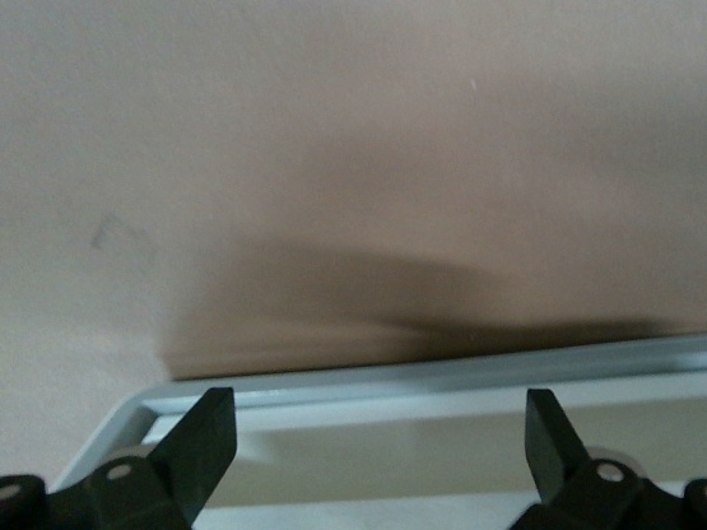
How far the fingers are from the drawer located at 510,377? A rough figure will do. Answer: about 6 centimetres
